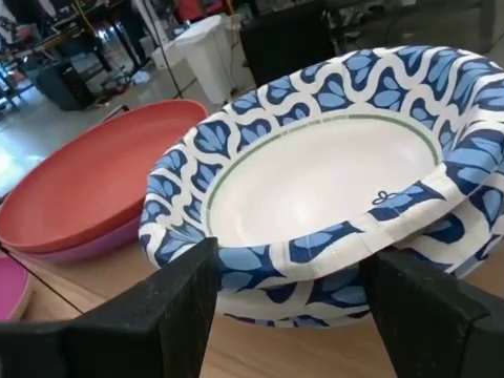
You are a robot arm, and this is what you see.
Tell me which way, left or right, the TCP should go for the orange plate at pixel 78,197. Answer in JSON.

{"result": "left"}

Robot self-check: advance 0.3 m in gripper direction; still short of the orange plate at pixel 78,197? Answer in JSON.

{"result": false}

